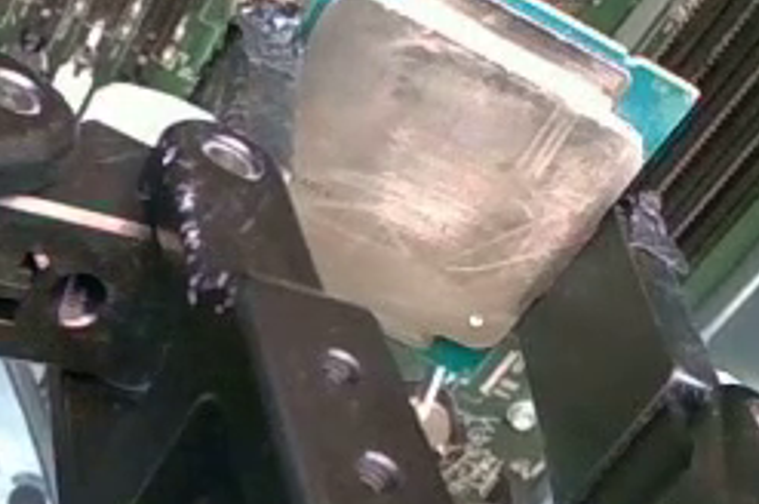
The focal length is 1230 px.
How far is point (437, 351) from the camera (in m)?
0.164
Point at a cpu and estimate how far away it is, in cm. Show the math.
Location: (465, 173)
Edge pixels: (299, 75), (589, 235)
Apparent span = sqrt((589 - 299)^2 + (235 - 75)^2) = 331 px
Real span ≈ 4.1 cm
Distance = focal length * real span / apparent span = 1230 * 4.1 / 331 = 15.2 cm
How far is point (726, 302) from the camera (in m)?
0.273
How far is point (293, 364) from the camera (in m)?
0.084
